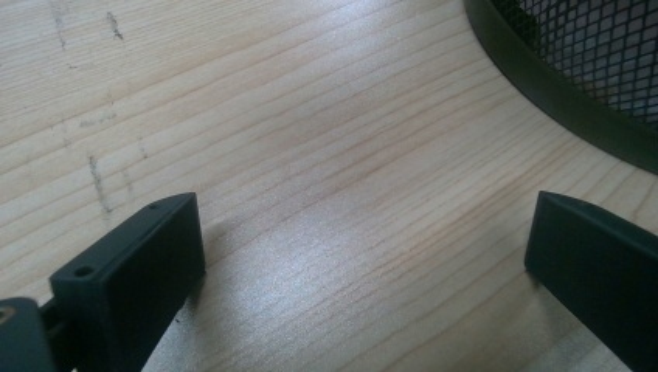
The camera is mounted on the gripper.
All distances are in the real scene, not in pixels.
- measured distance point <396, 56> to point <95, 233>: 12 cm
- closer: point <42, 289> or point <132, 135>: point <42, 289>
- viewer distance to point <259, 56>: 14 cm
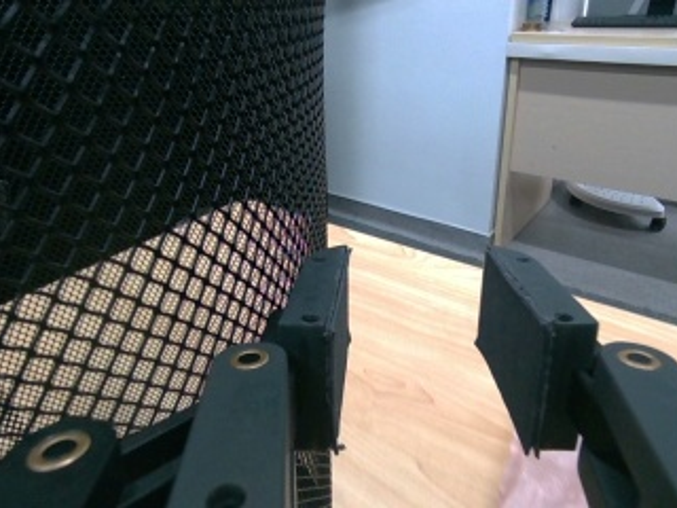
- measured distance point <348, 172> to point <223, 439>: 190 cm
- closer: point <223, 439> or point <348, 172>: point <223, 439>
- viewer distance to point <149, 456>: 6 cm
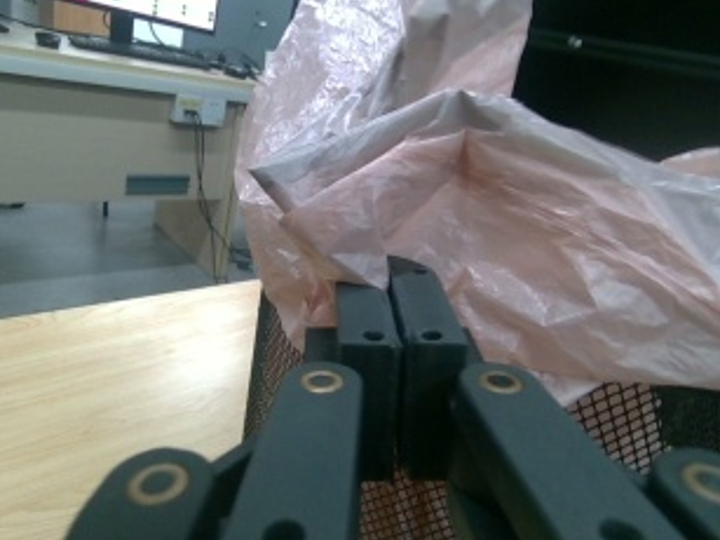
- measured distance point <125, 358> to the bag at <535, 247>: 46 cm
- closer: point <625, 34> or the bag at <535, 247>: the bag at <535, 247>
- viewer distance to point <38, 135>: 132 cm
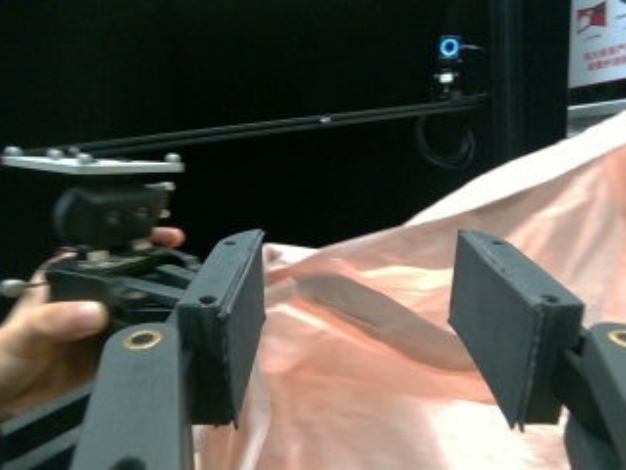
- measured distance point <192, 245> to point <108, 185>: 117 cm
- closer: point <44, 49> or point <108, 185>: point <108, 185>
- viewer distance to point <315, 208>: 151 cm
